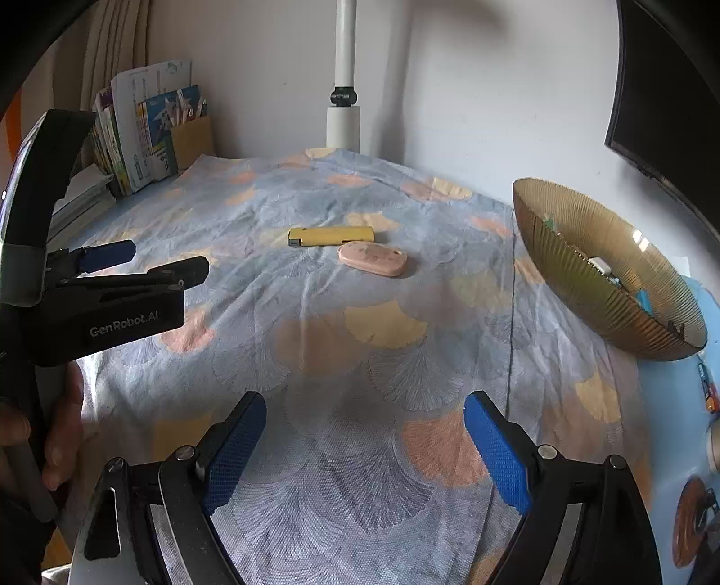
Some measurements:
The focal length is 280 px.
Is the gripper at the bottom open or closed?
The gripper at the bottom is open.
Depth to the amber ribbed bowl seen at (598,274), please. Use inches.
roughly 4.9 inches
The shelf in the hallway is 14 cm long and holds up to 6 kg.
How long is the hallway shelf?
14 cm
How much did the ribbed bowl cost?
Can't tell from the photo.
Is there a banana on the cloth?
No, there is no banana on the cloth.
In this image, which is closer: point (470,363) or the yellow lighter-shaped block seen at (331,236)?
point (470,363)
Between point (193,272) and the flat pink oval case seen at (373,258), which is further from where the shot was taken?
the flat pink oval case seen at (373,258)
